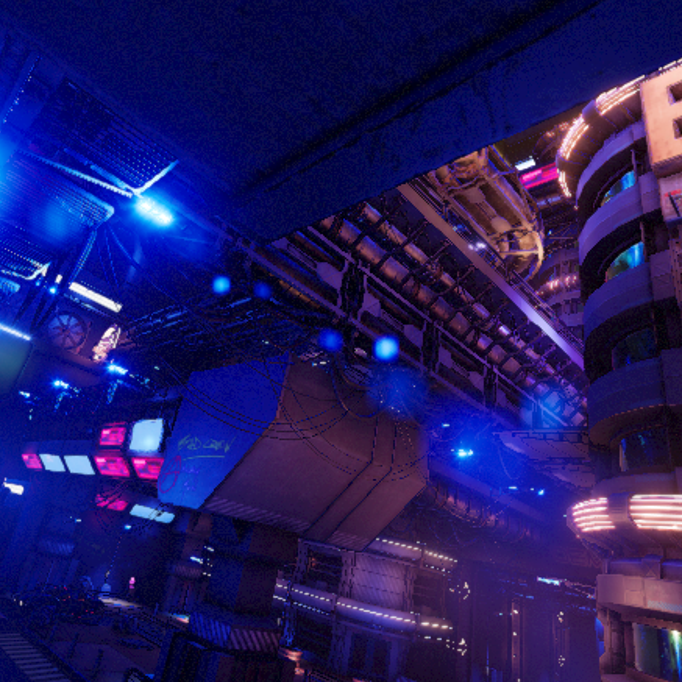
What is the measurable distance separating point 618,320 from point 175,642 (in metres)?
20.7

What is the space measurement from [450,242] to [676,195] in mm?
7435

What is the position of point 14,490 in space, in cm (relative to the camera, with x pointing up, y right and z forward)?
(-986, -2167, 3167)

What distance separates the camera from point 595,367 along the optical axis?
18948mm

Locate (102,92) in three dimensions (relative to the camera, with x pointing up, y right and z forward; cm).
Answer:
(54, -52, 101)

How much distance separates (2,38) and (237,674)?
2240 centimetres

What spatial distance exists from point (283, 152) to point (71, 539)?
47253 millimetres

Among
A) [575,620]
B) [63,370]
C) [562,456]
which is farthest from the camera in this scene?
[575,620]

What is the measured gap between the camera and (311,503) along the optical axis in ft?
73.2

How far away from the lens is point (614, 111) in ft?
59.1

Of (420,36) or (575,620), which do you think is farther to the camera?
(575,620)

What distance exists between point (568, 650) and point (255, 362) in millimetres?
51057

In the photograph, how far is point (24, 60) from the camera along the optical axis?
7.06ft

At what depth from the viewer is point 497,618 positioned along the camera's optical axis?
4577 centimetres

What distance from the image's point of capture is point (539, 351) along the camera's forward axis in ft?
90.1

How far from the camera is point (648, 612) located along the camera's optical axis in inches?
504

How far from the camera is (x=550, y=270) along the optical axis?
55.4 metres

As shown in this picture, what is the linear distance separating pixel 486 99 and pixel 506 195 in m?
25.8

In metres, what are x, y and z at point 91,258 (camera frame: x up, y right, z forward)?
(9.90, -29.75, 56.06)

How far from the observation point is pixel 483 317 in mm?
23318

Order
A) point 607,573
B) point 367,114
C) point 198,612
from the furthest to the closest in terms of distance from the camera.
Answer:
point 198,612, point 607,573, point 367,114

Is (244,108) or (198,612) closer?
(244,108)

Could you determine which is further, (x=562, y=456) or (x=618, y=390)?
(x=562, y=456)
